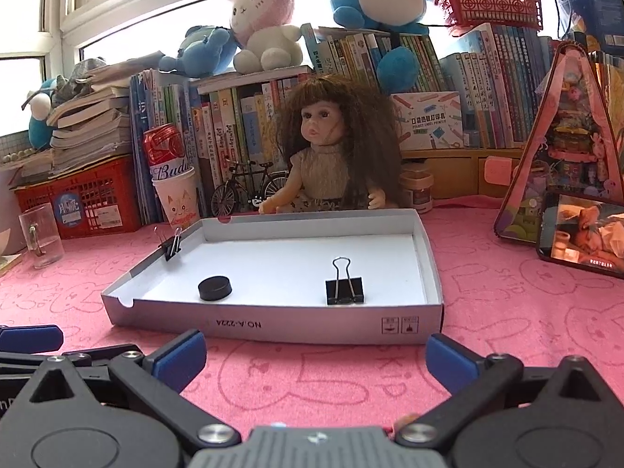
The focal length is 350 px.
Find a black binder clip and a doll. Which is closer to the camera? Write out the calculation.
Black binder clip: pixel (340, 292), depth ~ 31.8 cm
Doll: pixel (337, 140), depth ~ 48.2 cm
Depths: 31.8 < 48.2
Answer: black binder clip
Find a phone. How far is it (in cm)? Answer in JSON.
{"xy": [602, 236], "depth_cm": 29.4}
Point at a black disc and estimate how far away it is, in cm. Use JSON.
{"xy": [215, 288], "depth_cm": 33.8}
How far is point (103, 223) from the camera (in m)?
0.631
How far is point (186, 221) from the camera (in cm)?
58.2
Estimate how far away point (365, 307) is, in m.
0.241
